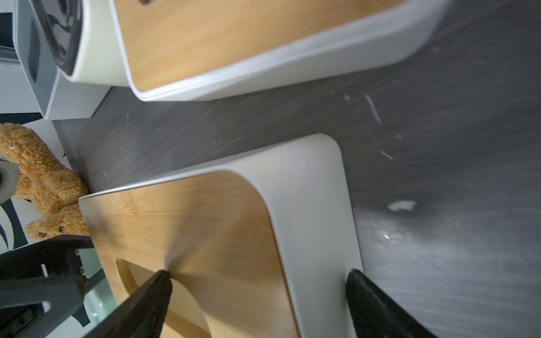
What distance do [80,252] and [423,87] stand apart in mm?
311

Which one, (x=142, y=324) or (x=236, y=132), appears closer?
(x=142, y=324)

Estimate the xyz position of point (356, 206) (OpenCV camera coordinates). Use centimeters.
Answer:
(6.5, 2.3, 12.7)

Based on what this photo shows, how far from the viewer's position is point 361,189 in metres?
0.12

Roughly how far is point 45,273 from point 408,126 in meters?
0.31

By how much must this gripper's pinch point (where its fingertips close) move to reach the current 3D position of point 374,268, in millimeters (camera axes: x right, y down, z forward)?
(78, 12, 35)

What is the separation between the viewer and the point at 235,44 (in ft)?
0.26

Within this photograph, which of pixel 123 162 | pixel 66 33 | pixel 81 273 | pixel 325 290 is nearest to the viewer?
pixel 325 290

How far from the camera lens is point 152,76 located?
116 millimetres

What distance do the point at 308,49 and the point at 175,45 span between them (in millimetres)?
72

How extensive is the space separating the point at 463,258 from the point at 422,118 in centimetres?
7.5

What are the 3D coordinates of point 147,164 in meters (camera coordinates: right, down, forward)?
(-0.166, -0.008, 0.278)

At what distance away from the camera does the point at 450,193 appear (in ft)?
0.32

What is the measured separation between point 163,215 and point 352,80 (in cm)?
12.6

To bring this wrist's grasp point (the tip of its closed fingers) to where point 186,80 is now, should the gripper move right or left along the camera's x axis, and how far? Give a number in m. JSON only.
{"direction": "left", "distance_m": 0.040}

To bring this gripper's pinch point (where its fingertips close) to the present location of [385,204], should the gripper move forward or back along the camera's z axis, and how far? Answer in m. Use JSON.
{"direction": "forward", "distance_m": 0.022}

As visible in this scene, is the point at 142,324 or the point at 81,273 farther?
the point at 81,273

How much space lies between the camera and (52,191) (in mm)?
436

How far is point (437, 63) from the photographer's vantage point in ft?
0.29

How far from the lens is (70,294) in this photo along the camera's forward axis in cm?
11.3

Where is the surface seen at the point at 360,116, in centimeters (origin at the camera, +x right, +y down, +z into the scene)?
(6.0, -3.0, 11.2)

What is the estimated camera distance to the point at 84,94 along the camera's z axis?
27.1 cm

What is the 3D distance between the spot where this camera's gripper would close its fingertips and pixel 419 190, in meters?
0.10

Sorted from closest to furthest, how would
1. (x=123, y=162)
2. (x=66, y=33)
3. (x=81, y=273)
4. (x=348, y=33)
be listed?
(x=348, y=33), (x=66, y=33), (x=81, y=273), (x=123, y=162)

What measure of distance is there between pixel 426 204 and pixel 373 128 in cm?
4.9

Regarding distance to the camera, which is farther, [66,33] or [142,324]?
[66,33]

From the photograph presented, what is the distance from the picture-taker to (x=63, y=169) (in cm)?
47.2
